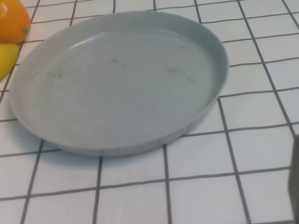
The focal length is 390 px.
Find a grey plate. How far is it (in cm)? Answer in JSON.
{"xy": [120, 80], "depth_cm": 36.0}
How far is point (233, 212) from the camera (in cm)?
25.6
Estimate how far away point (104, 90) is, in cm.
35.1
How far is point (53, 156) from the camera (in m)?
0.30
